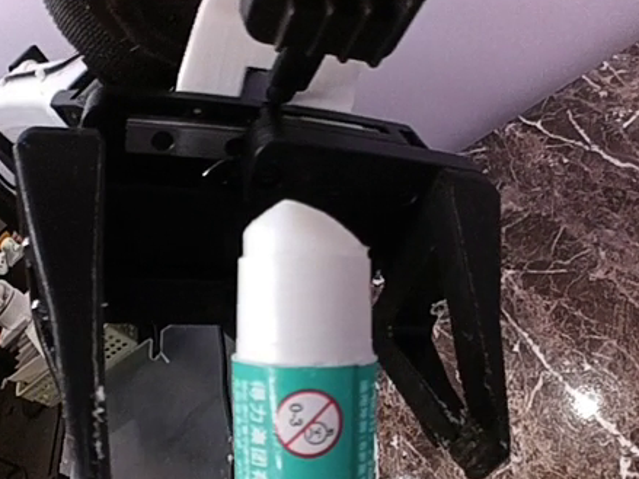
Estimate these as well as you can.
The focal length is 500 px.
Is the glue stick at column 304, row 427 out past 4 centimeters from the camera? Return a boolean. True
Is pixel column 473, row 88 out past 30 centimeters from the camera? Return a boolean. True
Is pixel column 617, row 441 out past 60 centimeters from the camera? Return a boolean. False
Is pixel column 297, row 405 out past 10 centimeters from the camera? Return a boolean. False
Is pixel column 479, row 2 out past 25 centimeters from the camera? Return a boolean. True
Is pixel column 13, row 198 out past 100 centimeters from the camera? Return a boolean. False
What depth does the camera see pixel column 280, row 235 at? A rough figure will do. 7 centimeters
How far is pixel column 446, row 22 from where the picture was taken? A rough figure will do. 59 centimeters
